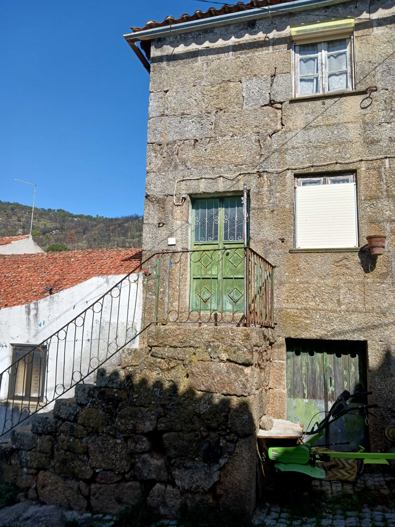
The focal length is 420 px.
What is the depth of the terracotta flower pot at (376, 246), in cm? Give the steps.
Opposite edges: (376, 234), (376, 255)
True size ≈ 27.2 cm
Size in pixels = 255 - 234 = 21 px
Depth = focal length · true size / size in pixels = 420 · 27.2 / 21 = 544.0 cm
